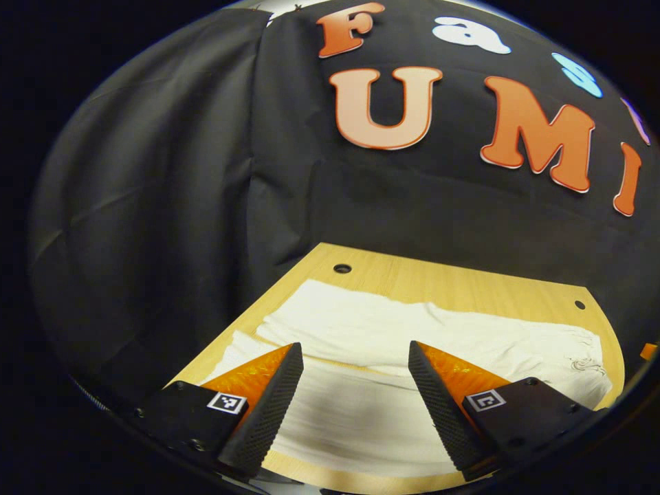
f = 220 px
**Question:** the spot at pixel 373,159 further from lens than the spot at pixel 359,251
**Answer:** no

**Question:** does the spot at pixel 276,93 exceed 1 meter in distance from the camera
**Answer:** no

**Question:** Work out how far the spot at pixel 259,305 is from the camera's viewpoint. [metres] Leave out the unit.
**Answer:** 0.506

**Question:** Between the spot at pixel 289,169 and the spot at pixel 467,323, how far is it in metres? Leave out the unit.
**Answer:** 0.711

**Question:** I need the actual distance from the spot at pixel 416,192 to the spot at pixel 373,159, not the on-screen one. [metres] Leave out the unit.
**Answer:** 0.166

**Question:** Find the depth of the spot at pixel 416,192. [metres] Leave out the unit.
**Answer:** 0.574

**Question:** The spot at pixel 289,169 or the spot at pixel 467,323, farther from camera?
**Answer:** spot at pixel 289,169

